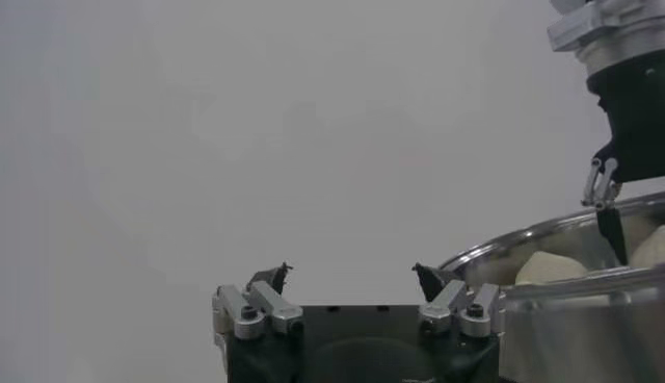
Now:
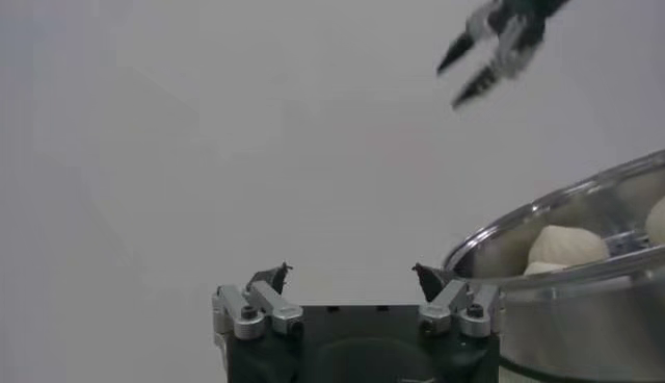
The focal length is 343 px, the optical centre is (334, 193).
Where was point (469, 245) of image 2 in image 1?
[461, 260]
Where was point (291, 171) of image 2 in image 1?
[297, 168]
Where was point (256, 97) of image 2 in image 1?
[273, 93]
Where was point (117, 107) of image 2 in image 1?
[138, 84]
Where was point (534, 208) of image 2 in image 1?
[528, 234]
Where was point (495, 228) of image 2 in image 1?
[488, 247]
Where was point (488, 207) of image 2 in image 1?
[483, 230]
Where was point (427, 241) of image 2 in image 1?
[419, 255]
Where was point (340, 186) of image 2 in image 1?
[342, 190]
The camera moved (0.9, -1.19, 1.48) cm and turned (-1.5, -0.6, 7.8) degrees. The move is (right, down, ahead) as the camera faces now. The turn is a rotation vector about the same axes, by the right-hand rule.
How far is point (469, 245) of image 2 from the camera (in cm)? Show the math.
Same point in image 1: (461, 260)
Lens distortion: small
Without the rotation = (461, 260) rotated by (1.5, 0.6, -7.8) degrees = (472, 233)
Disparity in y = 233 - 245 = -12 px
Pixels from centre = 233 - 193 = 40 px
Depth = (focal length * move down - pixels from centre * move ahead) / disparity = (343 * (-1.19) - 40 * 1.48) / (-12) = (-408.17 - 59.2) / (-12) = -467.37 / (-12) = 38.9 cm
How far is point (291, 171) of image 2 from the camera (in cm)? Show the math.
Same point in image 1: (297, 168)
Lens distortion: small
Without the rotation = (297, 168) rotated by (1.5, 0.6, -7.8) degrees = (297, 164)
Disparity in y = 164 - 171 = -7 px, too small to triangulate
Estimated depth ~ 59.4 cm
